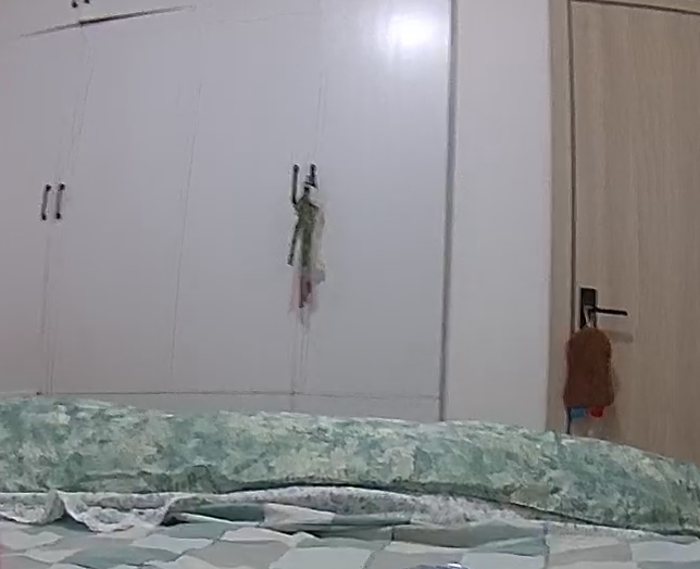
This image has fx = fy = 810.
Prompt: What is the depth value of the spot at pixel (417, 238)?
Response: 2.39 meters

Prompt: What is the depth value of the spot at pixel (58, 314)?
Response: 2.53 meters

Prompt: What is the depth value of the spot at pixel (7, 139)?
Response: 2.69 meters

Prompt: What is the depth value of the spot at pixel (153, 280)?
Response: 2.49 meters

